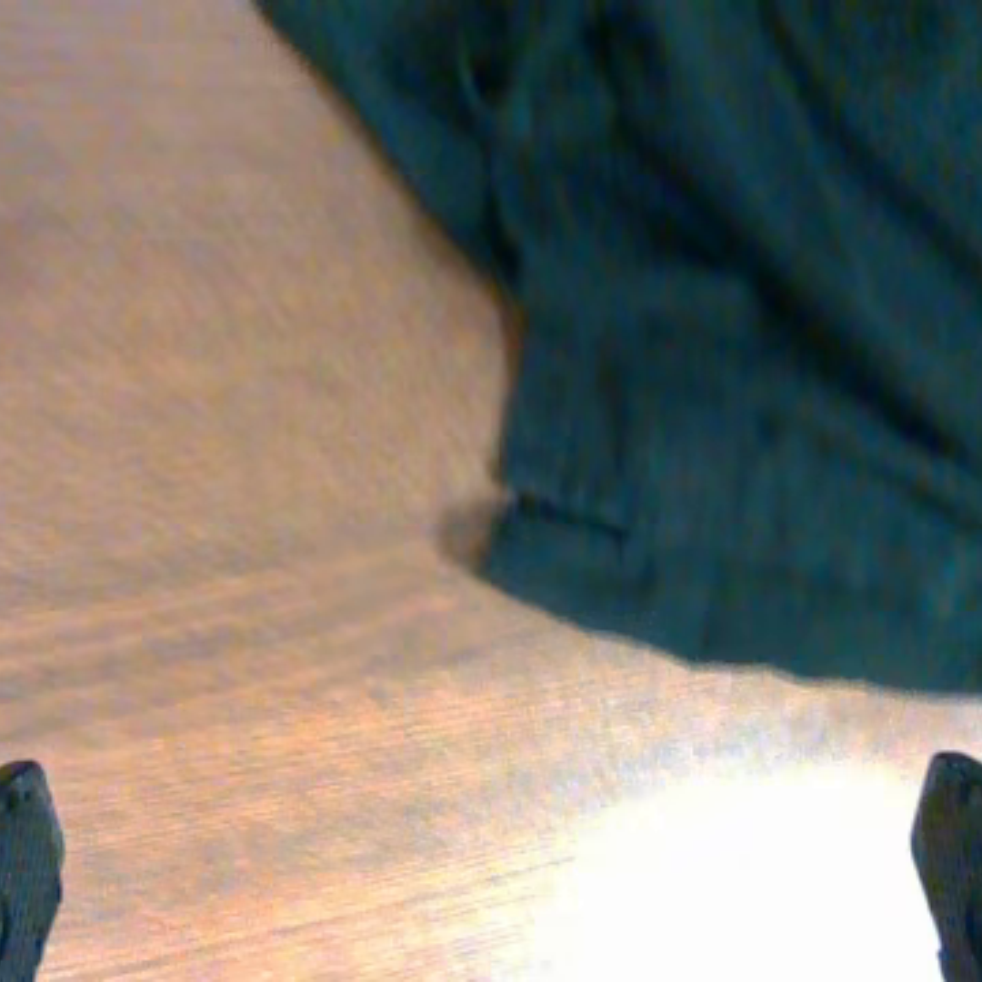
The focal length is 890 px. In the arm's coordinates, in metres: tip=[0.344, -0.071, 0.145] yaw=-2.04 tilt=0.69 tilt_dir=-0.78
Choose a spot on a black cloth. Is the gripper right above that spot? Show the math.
Black cloth: at (917, 246)
Spot straight below the gripper: (350, 722)
Error right in the picture ≈ 0.203 m
Error up in the picture ≈ 0.170 m
Picture right, in the arm's axes = (cos(yaw), sin(yaw)) = (cos(-2.04), sin(-2.04)) = (-0.452, -0.892)
Picture up, in the arm's axes = (-sin(yaw), cos(yaw)) = (0.892, -0.452)
Move = error right · picture right + error up · picture up = 0.203 · (-0.452, -0.892) + 0.170 · (0.892, -0.452) = (0.060, -0.258) m
Target = tip + move = (0.344, -0.071) + (0.060, -0.258) = (0.404, -0.329) m
Length of the move = √(0.060² + (-0.258)²) = 0.265 m
Lined up (within 0.02 m)? 0.265 ≥ 0.02, so no
